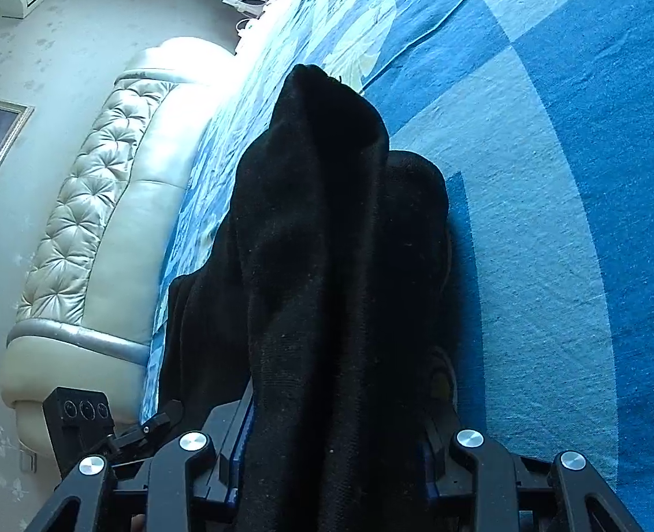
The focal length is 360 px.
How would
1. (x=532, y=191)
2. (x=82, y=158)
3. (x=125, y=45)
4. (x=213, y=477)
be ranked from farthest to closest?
(x=125, y=45) → (x=82, y=158) → (x=532, y=191) → (x=213, y=477)

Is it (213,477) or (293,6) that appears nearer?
(213,477)

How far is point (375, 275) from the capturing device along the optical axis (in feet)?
0.272

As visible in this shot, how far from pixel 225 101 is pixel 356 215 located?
1.340 m

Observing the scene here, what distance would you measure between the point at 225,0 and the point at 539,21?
2663 millimetres

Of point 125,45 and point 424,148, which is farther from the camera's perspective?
point 125,45

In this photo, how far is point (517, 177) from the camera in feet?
0.314

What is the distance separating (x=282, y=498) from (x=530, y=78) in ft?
0.469

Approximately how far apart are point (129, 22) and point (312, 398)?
266.1 centimetres

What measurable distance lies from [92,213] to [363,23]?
125.4 cm

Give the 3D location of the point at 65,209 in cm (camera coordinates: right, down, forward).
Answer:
(-100.5, -23.4, 108.9)

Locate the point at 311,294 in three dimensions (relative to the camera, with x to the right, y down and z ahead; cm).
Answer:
(-0.4, 0.6, 8.2)

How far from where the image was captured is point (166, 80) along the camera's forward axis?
1405 millimetres

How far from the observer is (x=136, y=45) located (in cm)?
165.4

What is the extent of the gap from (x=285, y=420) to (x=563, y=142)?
4.13 inches

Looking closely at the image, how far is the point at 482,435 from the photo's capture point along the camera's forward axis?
2.72 inches

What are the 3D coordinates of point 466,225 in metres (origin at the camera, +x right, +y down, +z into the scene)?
(0.046, -0.014, 0.111)

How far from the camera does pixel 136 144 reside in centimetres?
126.8

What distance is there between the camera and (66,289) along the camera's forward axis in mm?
978

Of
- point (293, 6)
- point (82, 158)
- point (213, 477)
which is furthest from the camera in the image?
point (82, 158)

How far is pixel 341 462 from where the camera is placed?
0.065 m

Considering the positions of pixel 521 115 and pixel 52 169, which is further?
pixel 52 169

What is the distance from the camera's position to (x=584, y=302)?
2.71 inches
